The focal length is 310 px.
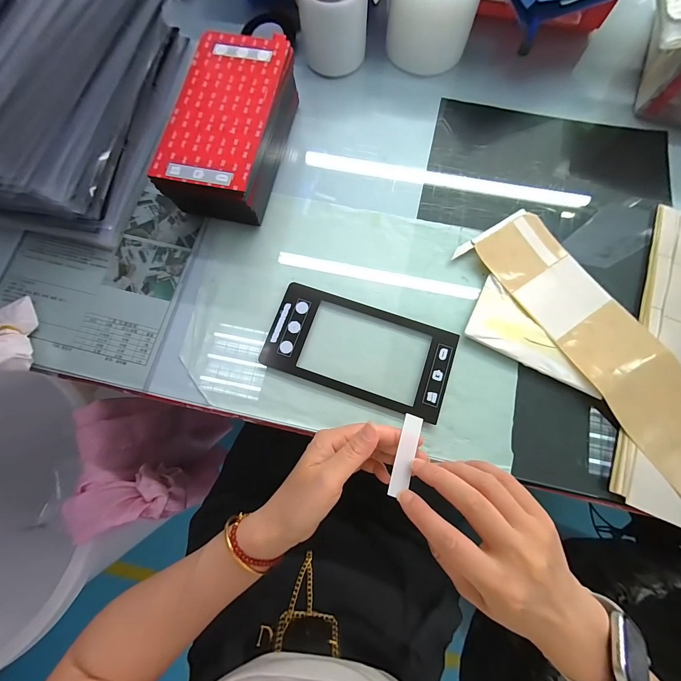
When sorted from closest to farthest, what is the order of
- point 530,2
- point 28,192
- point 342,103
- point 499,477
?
point 499,477
point 28,192
point 530,2
point 342,103

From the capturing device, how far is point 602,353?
0.318 meters

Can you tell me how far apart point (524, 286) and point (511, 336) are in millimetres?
64

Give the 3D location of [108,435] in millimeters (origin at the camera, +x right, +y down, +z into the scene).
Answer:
(-380, 156, 500)

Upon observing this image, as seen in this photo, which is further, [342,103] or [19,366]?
[342,103]

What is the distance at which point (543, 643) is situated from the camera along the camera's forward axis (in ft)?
0.709

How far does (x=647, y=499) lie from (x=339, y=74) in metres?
0.625

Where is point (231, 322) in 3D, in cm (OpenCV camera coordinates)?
(-12.4, -2.0, 34.9)

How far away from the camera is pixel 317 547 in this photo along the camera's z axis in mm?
402

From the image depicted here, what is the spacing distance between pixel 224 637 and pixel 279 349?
30.5 cm

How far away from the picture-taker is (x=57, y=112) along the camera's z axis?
298 mm

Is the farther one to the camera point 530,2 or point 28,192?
point 530,2

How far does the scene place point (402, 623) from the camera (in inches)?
14.23

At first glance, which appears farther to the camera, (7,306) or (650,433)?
(7,306)

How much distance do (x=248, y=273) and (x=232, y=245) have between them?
0.142ft

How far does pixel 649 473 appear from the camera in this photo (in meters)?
0.294

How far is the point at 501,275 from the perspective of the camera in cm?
34.6

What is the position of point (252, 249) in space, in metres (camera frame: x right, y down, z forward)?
(-0.107, -0.111, 0.371)

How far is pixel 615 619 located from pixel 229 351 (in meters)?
0.384

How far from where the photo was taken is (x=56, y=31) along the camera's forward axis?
0.280 metres

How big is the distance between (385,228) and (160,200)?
0.291 meters

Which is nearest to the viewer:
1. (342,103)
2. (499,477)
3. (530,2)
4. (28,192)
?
(499,477)

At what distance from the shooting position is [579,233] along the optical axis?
104.3 cm
